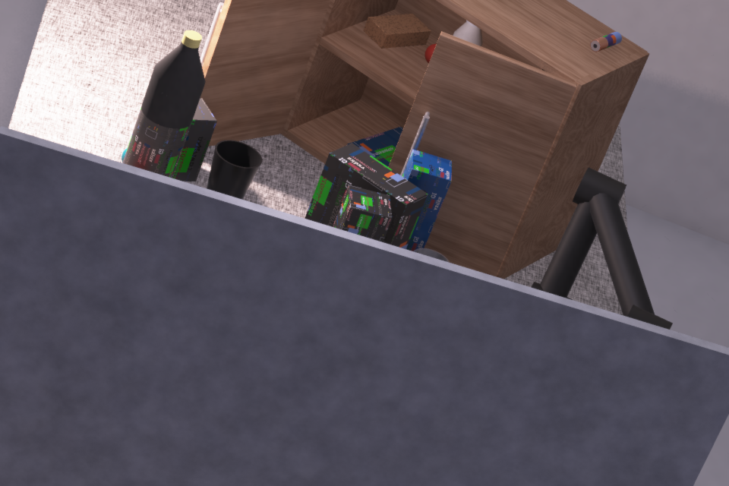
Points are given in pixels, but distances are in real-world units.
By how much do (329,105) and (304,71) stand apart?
165 mm

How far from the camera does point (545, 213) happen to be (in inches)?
191.49

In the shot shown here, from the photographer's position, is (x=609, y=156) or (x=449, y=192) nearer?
(x=449, y=192)

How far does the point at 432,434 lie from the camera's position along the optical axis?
4.240 m

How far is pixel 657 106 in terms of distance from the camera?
704.7 cm

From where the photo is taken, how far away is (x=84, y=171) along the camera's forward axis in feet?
13.195

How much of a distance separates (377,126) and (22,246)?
1.202m

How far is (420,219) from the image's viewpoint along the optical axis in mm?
4707

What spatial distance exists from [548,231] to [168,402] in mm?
972

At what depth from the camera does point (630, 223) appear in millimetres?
7122

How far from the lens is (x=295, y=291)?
161.99 inches

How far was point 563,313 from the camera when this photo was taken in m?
4.115

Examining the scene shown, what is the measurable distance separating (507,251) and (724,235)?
96.40 inches

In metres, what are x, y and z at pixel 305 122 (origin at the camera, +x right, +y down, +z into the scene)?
(-0.107, -0.218, 5.079)

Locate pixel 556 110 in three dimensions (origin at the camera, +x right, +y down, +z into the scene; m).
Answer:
(0.320, -0.221, 4.672)

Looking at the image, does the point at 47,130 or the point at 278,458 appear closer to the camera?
the point at 278,458
